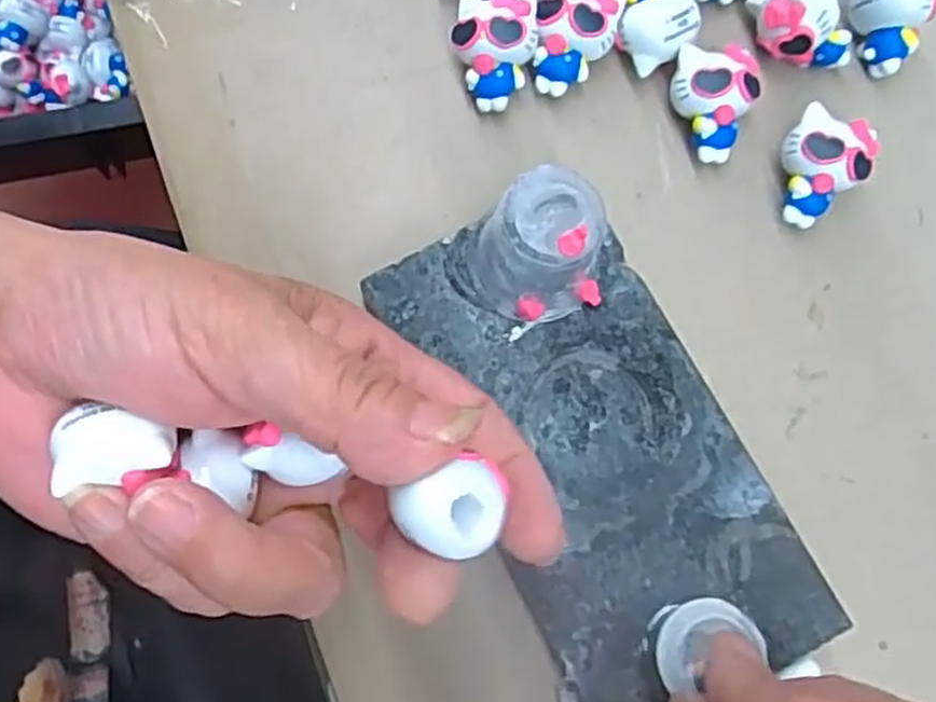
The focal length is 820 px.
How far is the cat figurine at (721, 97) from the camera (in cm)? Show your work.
Opposite edges: (717, 50), (717, 165)
Real size ≈ 3.6 cm
Size in pixels = 165 - 50 = 115 px
Distance from the camera = focal length × real size / size in pixels = 820 × 3.6 / 115 = 25.7 cm
